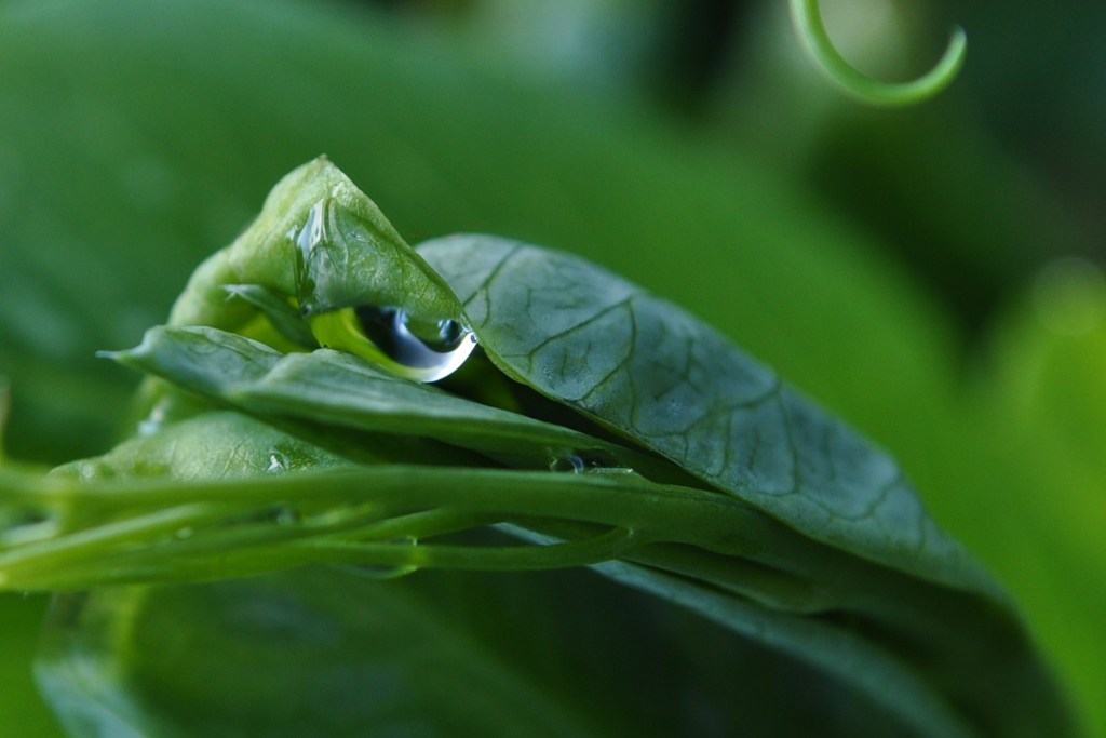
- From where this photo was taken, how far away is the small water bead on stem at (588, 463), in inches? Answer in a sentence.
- Along the camera's viewing axis, the small water bead on stem at (588, 463) is 2.7 inches out.
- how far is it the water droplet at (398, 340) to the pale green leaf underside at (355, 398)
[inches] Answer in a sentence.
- Taking depth into account, the water droplet at (398, 340) and the pale green leaf underside at (355, 398) are 0.3 inches apart.
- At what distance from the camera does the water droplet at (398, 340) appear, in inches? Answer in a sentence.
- The water droplet at (398, 340) has a depth from the camera of 2.7 inches.
